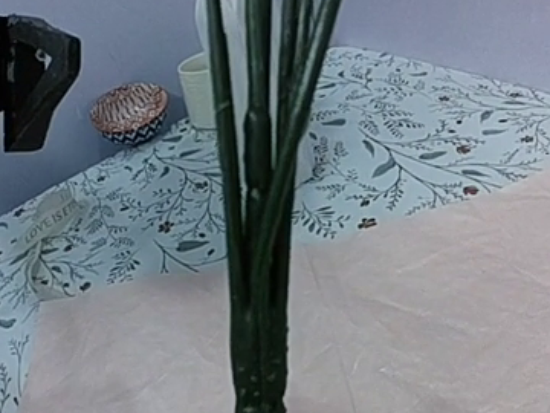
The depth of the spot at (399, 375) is 323 mm.
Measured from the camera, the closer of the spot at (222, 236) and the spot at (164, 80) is the spot at (222, 236).
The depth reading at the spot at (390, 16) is 733 mm.
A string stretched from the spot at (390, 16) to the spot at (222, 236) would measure 451 mm.
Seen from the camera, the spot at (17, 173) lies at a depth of 698 mm.
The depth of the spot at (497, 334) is 328 mm.
